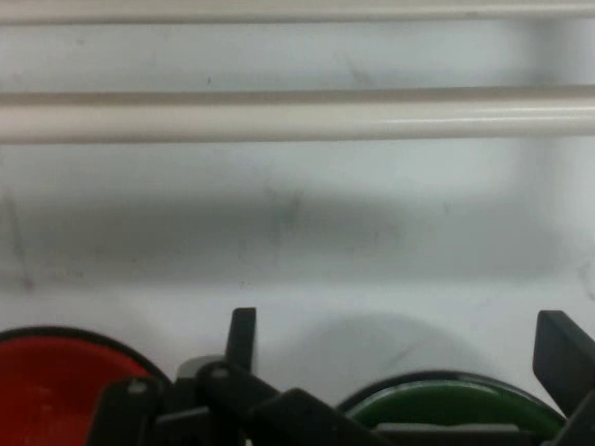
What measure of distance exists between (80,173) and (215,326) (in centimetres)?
11.8

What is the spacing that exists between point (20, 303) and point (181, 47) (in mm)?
175

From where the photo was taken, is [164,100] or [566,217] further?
[566,217]

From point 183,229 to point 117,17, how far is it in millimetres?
155

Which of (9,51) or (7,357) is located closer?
(7,357)

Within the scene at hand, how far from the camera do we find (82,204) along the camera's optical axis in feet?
1.16

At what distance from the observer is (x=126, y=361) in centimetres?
26.5

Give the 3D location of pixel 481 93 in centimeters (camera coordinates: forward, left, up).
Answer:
(24.1, -7.0, 5.0)

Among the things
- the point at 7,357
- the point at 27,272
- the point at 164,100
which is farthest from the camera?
the point at 27,272

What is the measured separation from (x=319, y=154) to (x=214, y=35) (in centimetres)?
9.9

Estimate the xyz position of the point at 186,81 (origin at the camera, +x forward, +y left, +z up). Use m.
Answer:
(0.374, 0.066, 0.085)

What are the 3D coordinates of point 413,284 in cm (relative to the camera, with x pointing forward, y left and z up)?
(34.6, -6.4, -3.4)

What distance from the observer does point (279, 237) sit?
35.1cm

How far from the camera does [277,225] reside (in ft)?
1.16

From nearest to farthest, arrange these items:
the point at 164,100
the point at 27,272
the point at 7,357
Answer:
the point at 164,100 < the point at 7,357 < the point at 27,272

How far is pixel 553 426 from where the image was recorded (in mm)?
275

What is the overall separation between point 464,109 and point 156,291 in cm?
19.1

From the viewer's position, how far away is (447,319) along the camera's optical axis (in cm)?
34.1

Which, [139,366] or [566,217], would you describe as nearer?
[139,366]

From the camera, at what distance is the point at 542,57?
382 millimetres

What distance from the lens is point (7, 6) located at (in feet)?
0.70

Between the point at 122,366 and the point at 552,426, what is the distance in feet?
0.61

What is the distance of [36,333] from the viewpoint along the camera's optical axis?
277 millimetres
